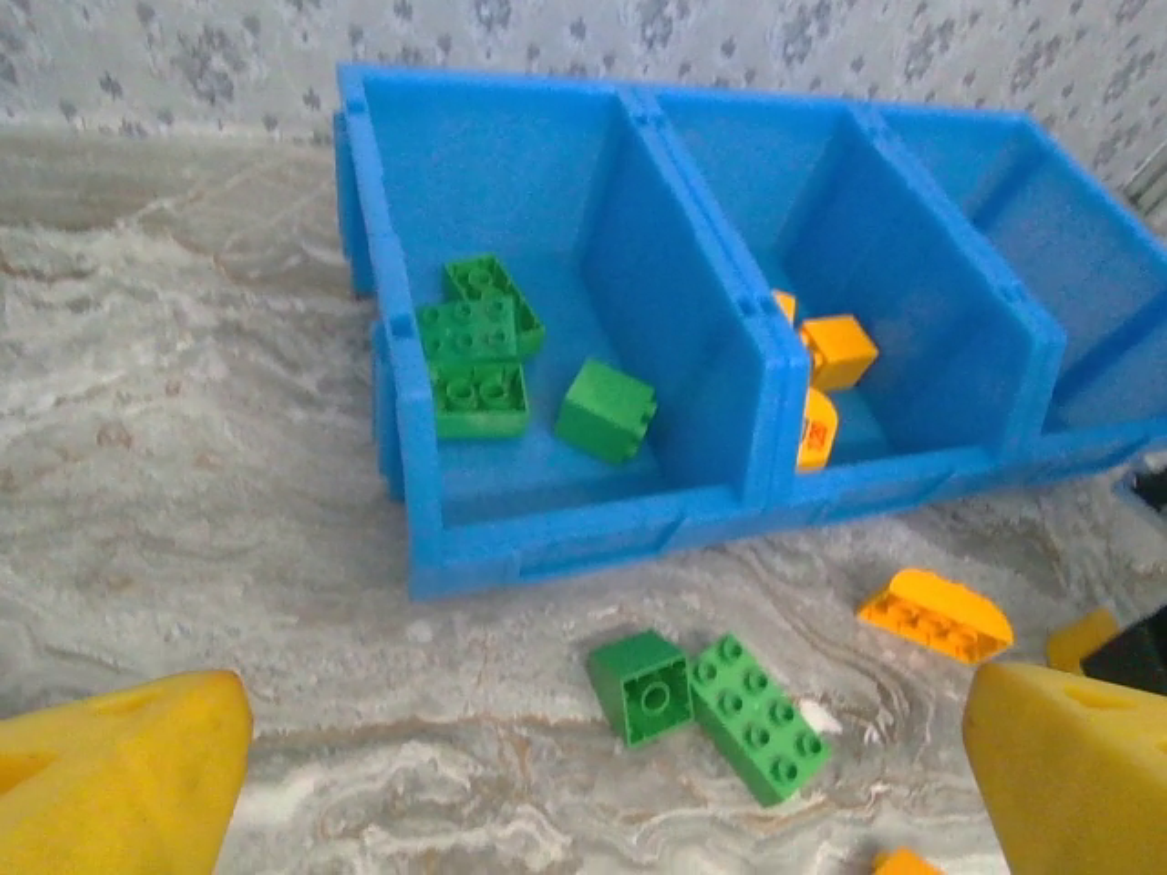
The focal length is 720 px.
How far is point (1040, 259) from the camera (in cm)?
46.9
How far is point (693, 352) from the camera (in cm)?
33.6
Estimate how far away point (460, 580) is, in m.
0.284
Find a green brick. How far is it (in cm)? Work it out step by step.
Location: (609, 409)
Opposite edges: (587, 452), (626, 374)
Apparent size = √((626 − 587)² + (452 − 374)²) = 87 px
True size ≈ 4.4 cm
Depth = focal length × true size ÷ apparent size = 720 × 4.4 ÷ 87 = 36.4 cm
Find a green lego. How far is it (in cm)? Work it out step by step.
Location: (748, 715)
Opposite edges: (698, 659), (802, 783)
Apparent size = √((802 − 698)² + (783 − 659)²) = 162 px
True size ≈ 6.1 cm
Depth = focal length × true size ÷ apparent size = 720 × 6.1 ÷ 162 = 27.1 cm
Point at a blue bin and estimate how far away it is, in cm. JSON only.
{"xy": [646, 214], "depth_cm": 36.5}
